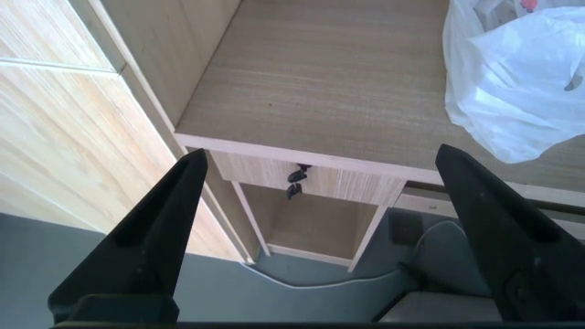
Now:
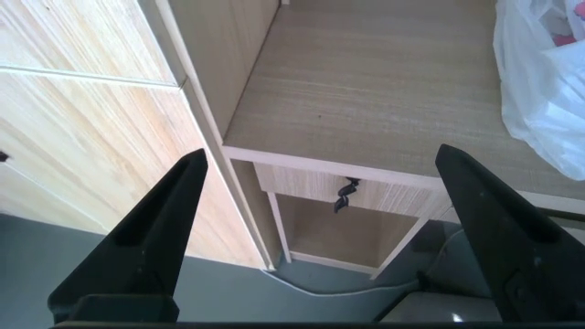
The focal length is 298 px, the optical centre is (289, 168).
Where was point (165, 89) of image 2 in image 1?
[105, 75]
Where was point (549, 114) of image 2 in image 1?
[479, 99]
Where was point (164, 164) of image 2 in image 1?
[122, 152]
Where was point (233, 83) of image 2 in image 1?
[185, 73]
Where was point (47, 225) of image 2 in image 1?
[30, 221]
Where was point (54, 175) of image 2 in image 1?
[23, 167]
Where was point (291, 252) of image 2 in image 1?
[268, 245]
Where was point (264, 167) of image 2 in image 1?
[220, 155]
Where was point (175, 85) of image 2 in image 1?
[114, 71]
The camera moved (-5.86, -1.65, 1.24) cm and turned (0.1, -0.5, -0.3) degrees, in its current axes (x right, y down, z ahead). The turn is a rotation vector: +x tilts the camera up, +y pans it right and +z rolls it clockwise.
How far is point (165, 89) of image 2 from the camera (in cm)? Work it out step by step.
Match in image 1: (105, 75)
Lens distortion: small
Corrected for the turn = (105, 75) rotated by (-0.1, 0.5, 0.3) degrees = (109, 75)
Shift in x = 109 - 165 = -56 px
Pixels from centre = 109 - 289 = -180 px
Depth = (focal length · move right - pixels from centre · move ahead) / shift = (298 · (-5.86) - (-180) · 1.24) / (-56) = (-1746.28 - (-223.2)) / (-56) = -1523.08 / (-56) = 27.2 cm
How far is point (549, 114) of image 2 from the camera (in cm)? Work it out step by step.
Match in image 1: (479, 99)
Lens distortion: too large to triangulate
Depth ≈ 28.6 cm
